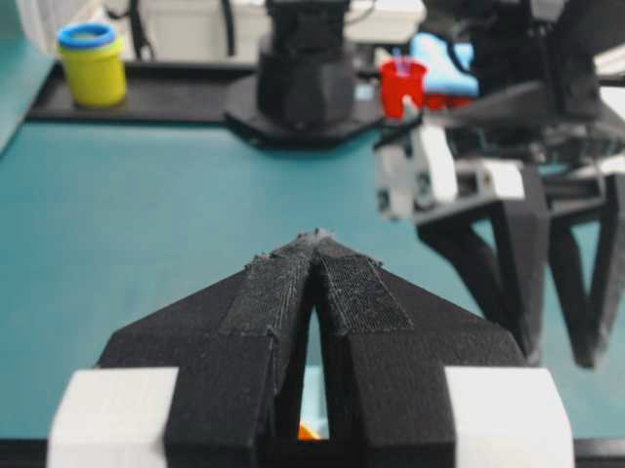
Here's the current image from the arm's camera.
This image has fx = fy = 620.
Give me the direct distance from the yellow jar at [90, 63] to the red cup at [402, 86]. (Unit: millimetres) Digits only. 347
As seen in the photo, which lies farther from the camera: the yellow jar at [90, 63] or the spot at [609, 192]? yellow jar at [90, 63]
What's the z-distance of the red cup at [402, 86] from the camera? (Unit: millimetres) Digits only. 721
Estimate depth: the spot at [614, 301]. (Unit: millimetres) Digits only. 238
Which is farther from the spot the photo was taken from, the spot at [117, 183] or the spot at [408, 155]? spot at [117, 183]
